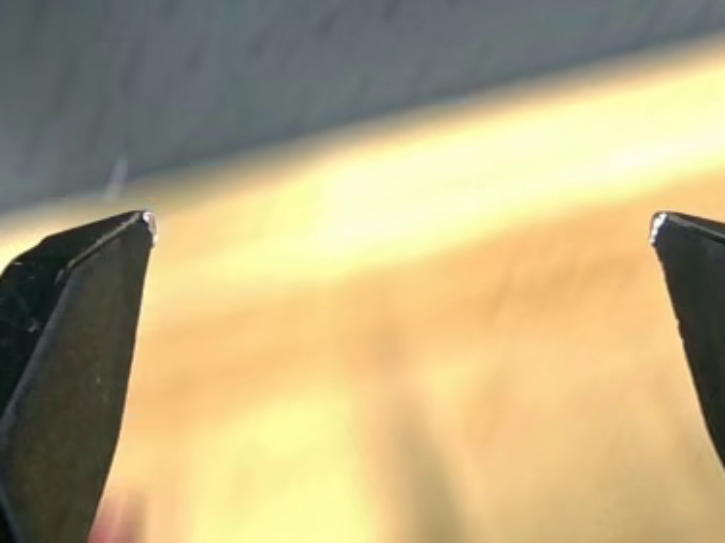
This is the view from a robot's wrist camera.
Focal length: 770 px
> Order the point at x=51, y=16 and the point at x=457, y=134 by distance to the camera: which is closest?
point at x=51, y=16
> depth of the point at x=271, y=234
Use meters. Just the number.
0.305
> Camera-to-point at x=718, y=422 range, in meters? Just the number.
0.096
> How far away does the point at x=43, y=271 sit from the point where this was shot, in meters? Just the number.
0.079
> Estimate how far from the lens the point at x=538, y=105 is. Use meters. Just the number.
0.306
> From the camera, how far is the point at x=116, y=4, in meters? Just the number.
0.239
> If you stretched a string from the point at x=116, y=4 straight to the point at x=457, y=134, how long would it be, in meters? Just the number.
0.140
> Kindly provide the distance between the point at x=43, y=271 and the point at x=718, y=422. Use meters. Just the number.
0.080
